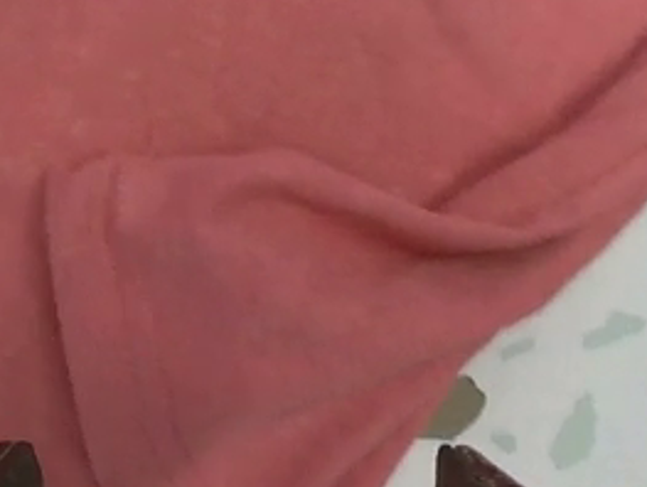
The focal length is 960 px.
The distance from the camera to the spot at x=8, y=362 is 0.21 m.
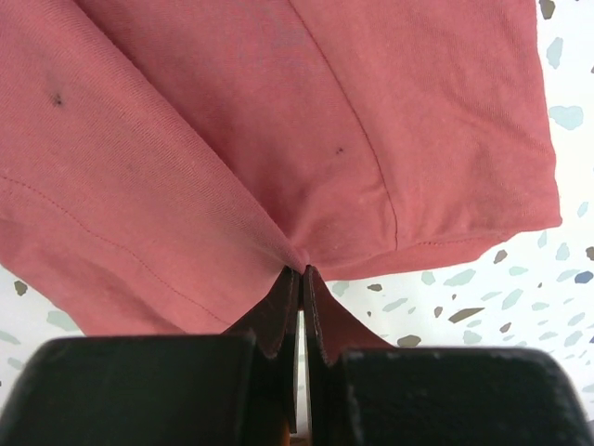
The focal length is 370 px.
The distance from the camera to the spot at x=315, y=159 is 0.18 m.
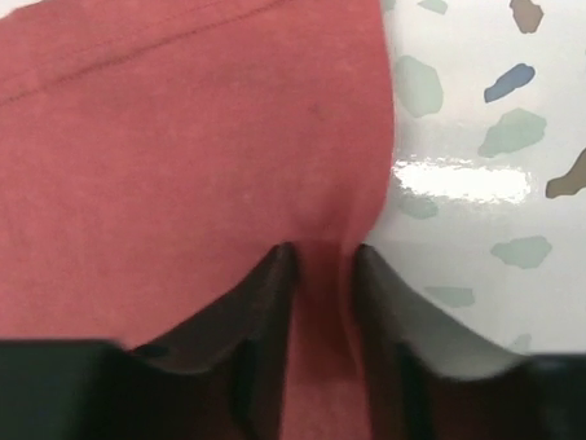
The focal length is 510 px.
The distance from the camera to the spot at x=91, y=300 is 0.15 m.
